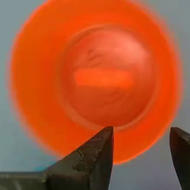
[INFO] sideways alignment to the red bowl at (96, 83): Left: 34mm.
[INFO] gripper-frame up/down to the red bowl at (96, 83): Up: 14mm.
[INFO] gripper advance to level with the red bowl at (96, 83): 58mm.
